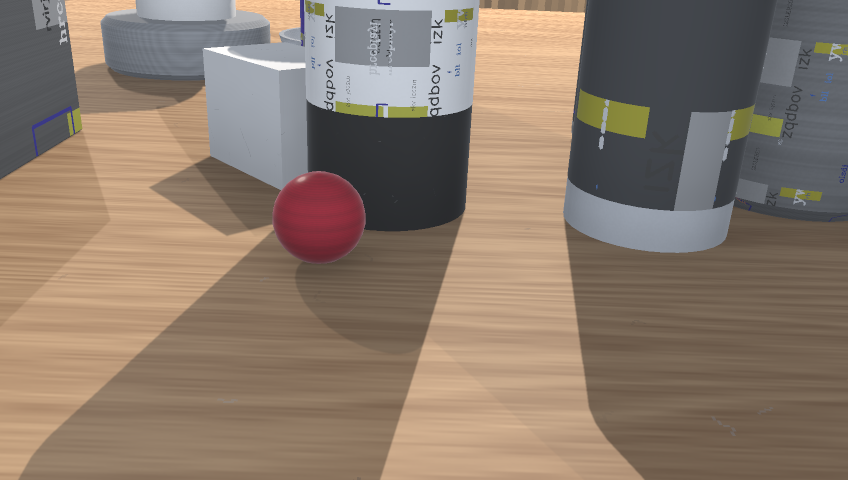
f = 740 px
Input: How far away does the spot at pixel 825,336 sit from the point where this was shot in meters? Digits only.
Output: 0.201
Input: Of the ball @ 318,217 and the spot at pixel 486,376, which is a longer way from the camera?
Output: ball @ 318,217
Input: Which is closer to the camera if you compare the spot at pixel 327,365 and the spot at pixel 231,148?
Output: spot at pixel 327,365
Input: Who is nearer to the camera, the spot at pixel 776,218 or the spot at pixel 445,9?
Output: spot at pixel 445,9
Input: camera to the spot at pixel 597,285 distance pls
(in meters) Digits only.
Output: 0.225
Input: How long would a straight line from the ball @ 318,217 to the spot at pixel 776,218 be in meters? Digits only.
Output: 0.181
